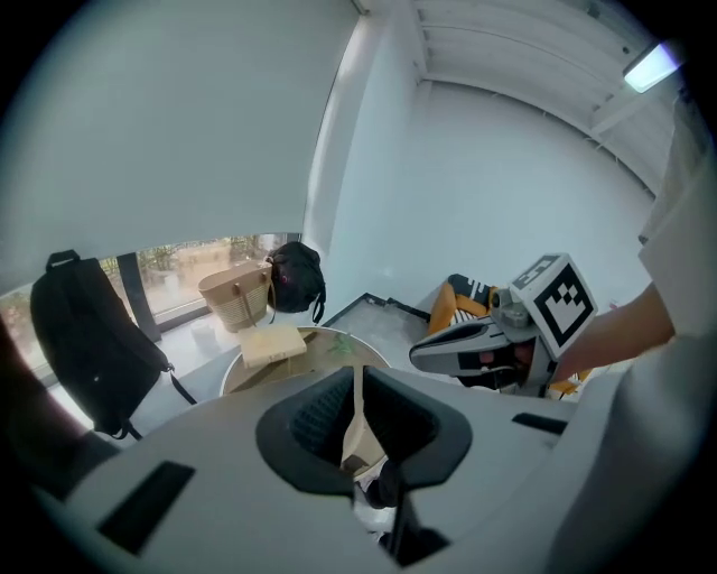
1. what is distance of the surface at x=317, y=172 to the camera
Maybe 37.6 inches.
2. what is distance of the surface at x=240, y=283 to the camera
Maybe 25.7 inches.
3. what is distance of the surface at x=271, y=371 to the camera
Maybe 20.9 inches.
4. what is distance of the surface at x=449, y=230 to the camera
Maybe 65.2 inches.
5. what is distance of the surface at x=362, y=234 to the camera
Maybe 56.1 inches.
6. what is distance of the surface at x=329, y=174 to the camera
Maybe 36.6 inches.
